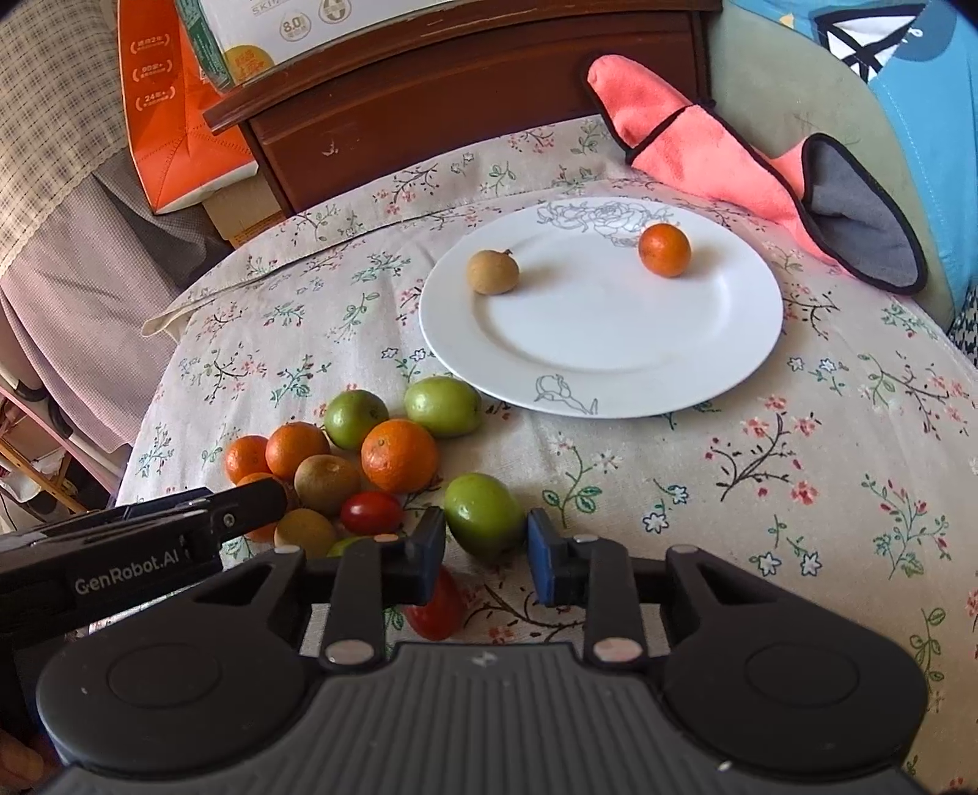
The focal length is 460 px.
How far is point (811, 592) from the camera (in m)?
0.126
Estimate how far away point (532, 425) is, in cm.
19.9
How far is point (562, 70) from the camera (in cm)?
32.4
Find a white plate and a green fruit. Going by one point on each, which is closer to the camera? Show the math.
White plate: pixel (722, 367), depth ≈ 18.3 cm
Green fruit: pixel (483, 514), depth ≈ 15.6 cm
Comparison: 15.6 < 18.3
Answer: green fruit
